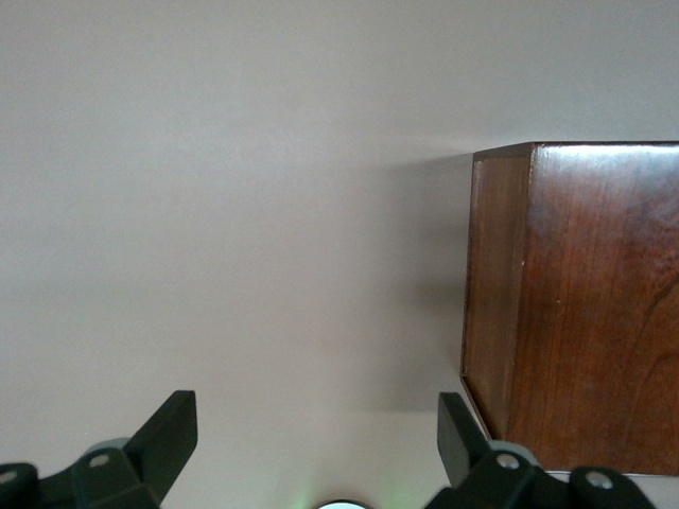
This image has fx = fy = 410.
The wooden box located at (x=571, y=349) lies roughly 34.3 centimeters from the fingertips.
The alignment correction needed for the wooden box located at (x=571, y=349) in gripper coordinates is 23.8 centimeters to the right and 4.9 centimeters down.
